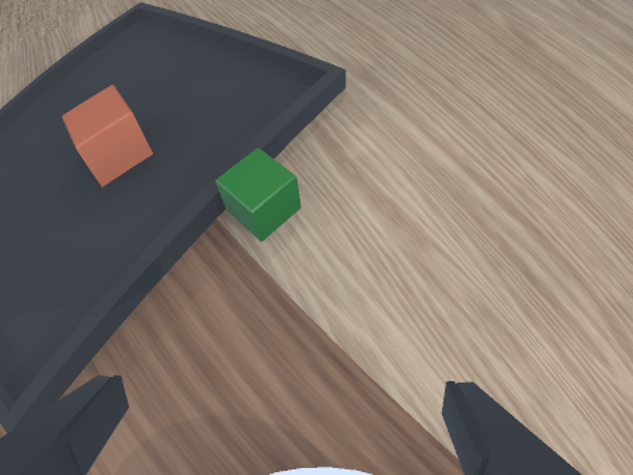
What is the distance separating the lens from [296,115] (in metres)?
0.207

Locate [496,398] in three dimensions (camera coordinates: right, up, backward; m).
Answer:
(0.069, -0.062, -0.149)

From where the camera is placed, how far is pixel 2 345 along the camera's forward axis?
0.162 metres

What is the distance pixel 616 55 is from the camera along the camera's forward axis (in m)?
0.255

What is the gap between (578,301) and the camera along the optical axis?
0.165m

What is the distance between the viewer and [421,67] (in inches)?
9.66

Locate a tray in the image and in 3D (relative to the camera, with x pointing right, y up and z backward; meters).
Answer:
(70,234), at (-0.122, 0.001, -0.191)

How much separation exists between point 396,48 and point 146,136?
0.163 metres

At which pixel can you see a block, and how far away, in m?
[260,194], 0.172 m

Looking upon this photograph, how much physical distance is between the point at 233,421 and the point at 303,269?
6.9 centimetres

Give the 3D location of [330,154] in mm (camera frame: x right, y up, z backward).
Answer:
(7, 41, -213)

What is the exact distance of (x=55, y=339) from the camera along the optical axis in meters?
0.164

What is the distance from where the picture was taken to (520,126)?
21.8cm

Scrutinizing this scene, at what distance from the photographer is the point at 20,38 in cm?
173.9

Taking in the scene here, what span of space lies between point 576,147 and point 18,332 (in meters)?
0.302

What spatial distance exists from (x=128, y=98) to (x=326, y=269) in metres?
0.166
